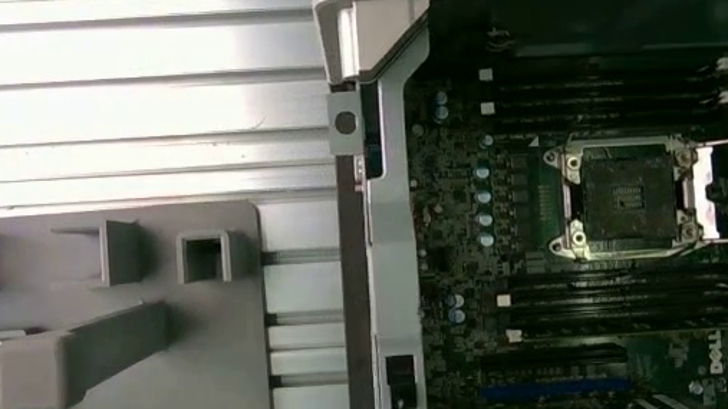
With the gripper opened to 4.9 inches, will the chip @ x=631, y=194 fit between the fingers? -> Yes
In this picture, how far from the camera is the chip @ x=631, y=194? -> 13.9 inches.
